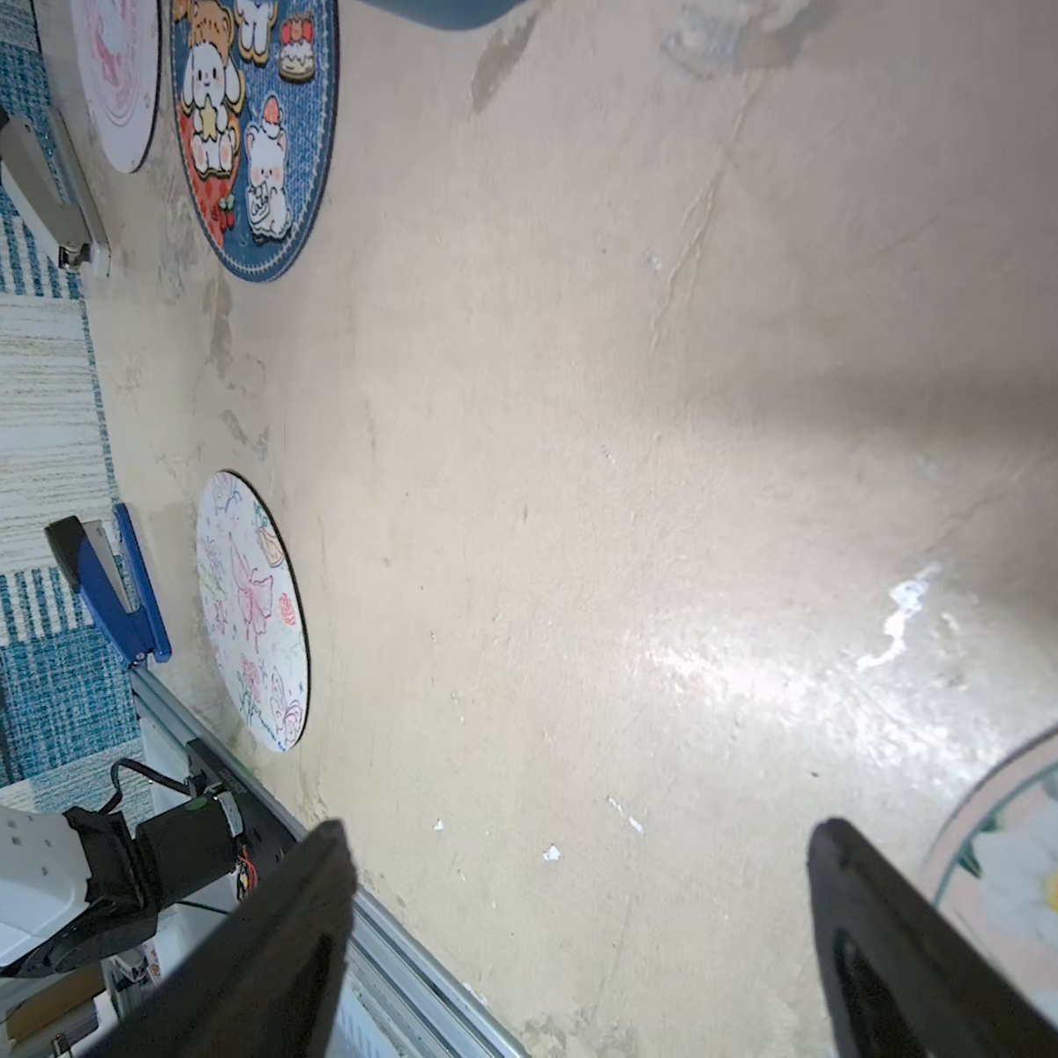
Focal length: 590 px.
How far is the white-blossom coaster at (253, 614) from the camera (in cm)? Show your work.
True size ≈ 18.3 cm
Edges: (227, 471), (276, 749)
Size in pixels = sqrt((276 - 227)^2 + (749 - 471)^2) = 282 px
Depth = focal length * true size / size in pixels = 590 * 18.3 / 282 = 38.3 cm
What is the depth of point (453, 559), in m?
0.248
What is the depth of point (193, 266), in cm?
37.8
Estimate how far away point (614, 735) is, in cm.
20.5
